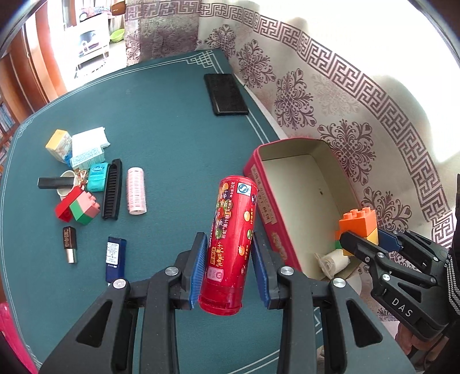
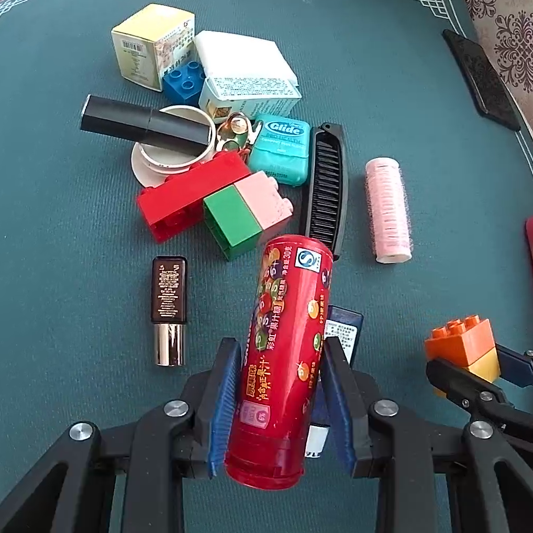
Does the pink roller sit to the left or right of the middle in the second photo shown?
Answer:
Right.
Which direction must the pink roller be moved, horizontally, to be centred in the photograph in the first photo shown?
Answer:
Right.
